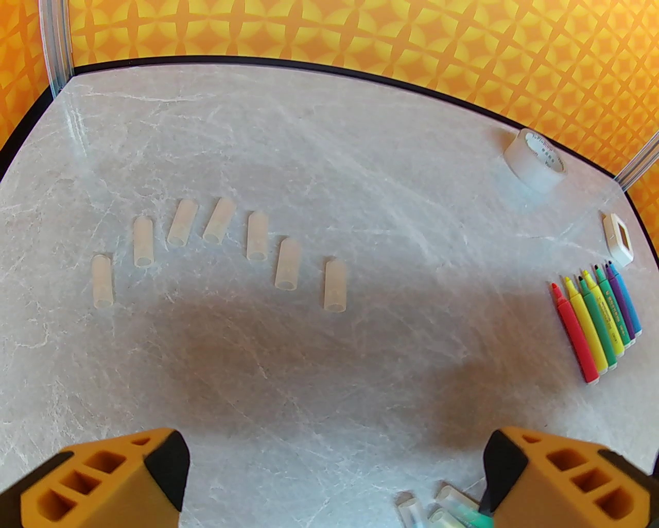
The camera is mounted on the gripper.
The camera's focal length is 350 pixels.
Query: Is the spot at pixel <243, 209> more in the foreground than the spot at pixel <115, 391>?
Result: No.
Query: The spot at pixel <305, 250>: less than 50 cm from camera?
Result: Yes.
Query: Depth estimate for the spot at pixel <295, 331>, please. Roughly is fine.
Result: 23 cm.
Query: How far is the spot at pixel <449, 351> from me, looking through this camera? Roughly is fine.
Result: 25 cm.
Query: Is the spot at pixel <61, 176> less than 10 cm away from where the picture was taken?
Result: No.
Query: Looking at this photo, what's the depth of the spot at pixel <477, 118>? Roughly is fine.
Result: 45 cm.
